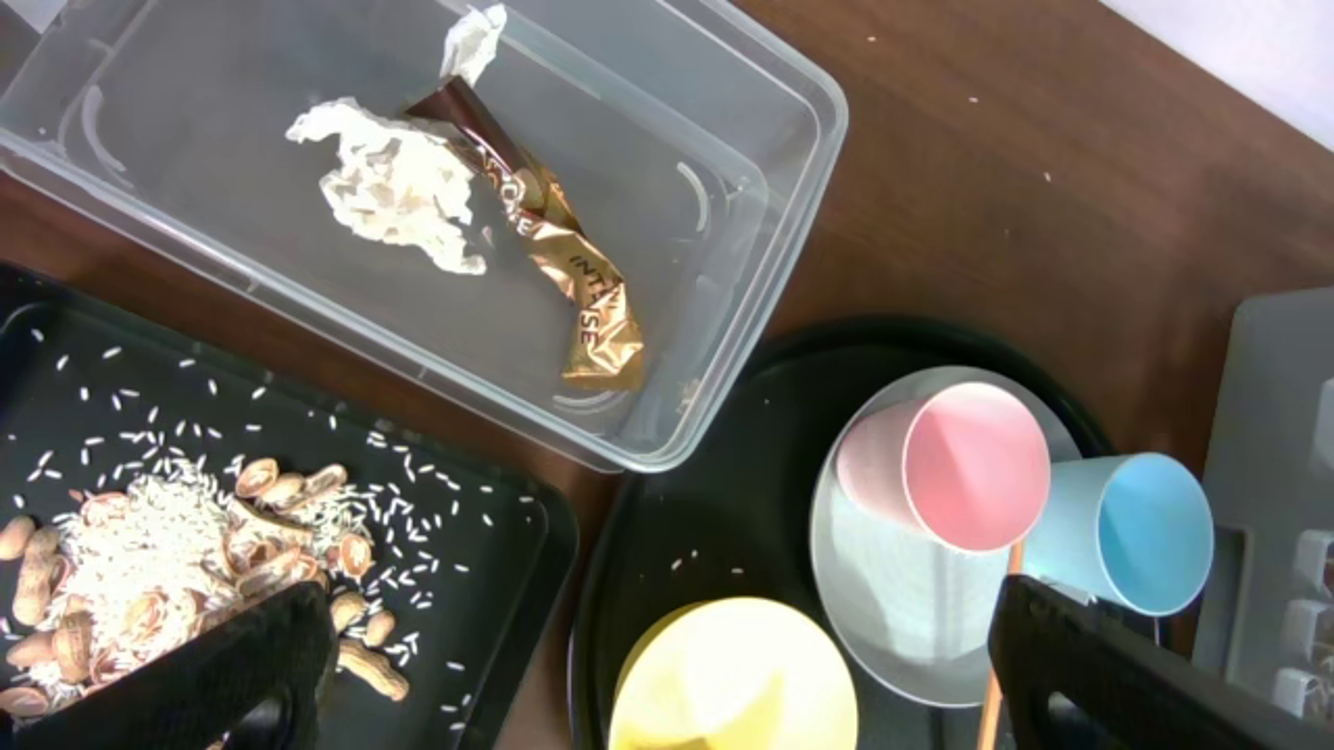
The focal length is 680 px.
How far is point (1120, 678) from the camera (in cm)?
7.0
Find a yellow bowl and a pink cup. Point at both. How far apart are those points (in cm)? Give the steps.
Yellow bowl: pixel (734, 676), depth ≈ 35.0 cm
Pink cup: pixel (943, 461), depth ≈ 32.2 cm
Offset in the image plane ≈ 15.0 cm
Depth offset = 35.0 − 32.2 = 2.8 cm
Distance = √(offset in the image plane² + depth offset²) = √(15.0² + 2.8²) = 15.3 cm
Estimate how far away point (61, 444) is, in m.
0.287
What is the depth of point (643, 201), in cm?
36.8
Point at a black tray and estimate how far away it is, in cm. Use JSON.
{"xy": [484, 623], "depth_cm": 32.6}
